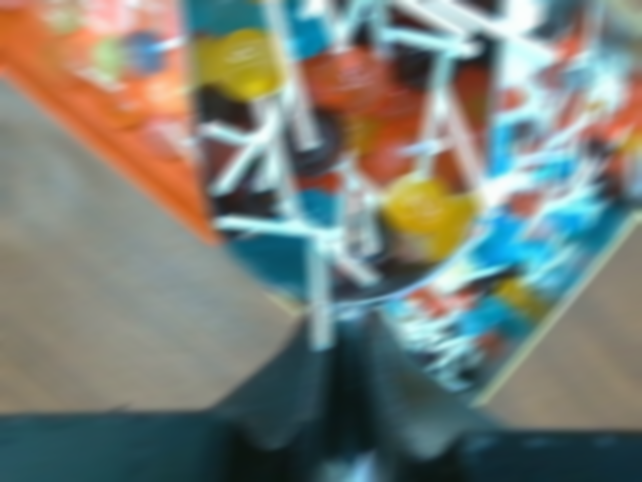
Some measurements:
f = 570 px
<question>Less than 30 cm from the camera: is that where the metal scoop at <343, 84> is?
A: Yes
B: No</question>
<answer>A</answer>
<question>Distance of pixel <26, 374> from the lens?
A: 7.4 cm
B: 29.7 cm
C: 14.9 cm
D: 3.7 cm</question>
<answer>B</answer>
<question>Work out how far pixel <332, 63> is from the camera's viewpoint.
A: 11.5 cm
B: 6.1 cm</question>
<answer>A</answer>
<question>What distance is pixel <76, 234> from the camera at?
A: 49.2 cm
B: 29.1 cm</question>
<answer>B</answer>
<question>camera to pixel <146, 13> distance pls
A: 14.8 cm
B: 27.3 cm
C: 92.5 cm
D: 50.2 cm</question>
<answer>B</answer>
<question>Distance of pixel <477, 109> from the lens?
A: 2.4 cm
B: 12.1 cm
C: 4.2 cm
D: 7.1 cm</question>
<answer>B</answer>
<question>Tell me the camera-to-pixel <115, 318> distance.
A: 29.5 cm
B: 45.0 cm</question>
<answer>A</answer>
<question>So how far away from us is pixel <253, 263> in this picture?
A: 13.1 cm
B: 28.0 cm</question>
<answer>A</answer>
